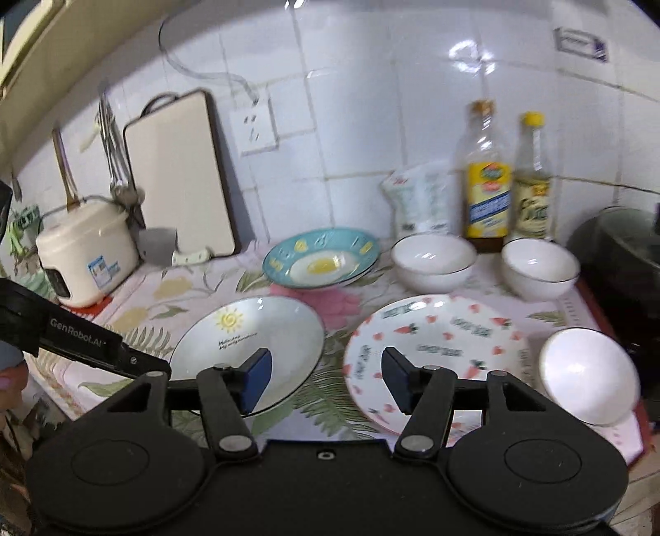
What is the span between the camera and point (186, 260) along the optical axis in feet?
2.096

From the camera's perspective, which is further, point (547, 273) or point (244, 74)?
point (244, 74)

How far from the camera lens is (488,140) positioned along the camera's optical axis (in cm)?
39.7

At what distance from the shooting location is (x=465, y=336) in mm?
331

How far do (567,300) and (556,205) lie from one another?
8.64 inches

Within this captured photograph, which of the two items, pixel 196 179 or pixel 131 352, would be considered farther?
pixel 196 179

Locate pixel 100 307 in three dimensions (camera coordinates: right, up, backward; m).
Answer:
(-0.523, -0.049, -0.572)

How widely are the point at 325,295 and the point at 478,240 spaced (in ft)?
0.913

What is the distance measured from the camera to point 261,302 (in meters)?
0.427

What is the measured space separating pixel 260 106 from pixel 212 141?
0.117 m

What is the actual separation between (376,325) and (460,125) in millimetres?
368

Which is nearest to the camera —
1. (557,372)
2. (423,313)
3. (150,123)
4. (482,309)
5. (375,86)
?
(557,372)

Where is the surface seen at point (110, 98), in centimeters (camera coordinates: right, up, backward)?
(-54.2, 47.4, -52.1)

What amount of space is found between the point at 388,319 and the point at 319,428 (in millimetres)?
152

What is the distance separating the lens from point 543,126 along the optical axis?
0.377 m

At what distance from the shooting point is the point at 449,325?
34.9 centimetres

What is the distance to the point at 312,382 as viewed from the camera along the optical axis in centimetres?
33.1

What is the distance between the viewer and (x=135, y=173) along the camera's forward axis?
60.3cm

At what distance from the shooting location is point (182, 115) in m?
0.508

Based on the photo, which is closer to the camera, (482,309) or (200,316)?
(482,309)

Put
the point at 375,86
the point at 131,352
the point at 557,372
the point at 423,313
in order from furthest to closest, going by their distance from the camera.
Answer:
the point at 375,86
the point at 423,313
the point at 557,372
the point at 131,352

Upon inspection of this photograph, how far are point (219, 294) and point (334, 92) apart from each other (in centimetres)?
41.1

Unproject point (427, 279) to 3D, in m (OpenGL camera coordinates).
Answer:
(0.127, 0.008, -0.366)
